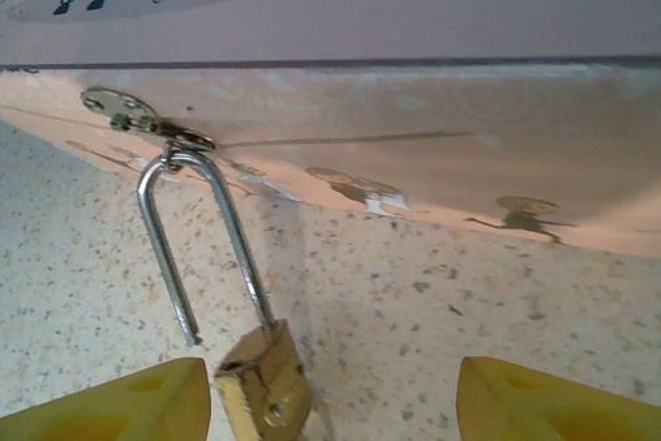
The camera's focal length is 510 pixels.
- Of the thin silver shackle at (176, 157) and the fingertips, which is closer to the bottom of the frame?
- The fingertips
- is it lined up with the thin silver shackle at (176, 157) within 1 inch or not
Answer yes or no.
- No
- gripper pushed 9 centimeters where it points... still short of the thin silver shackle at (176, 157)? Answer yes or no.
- No
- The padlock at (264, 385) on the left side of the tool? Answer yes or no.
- Yes
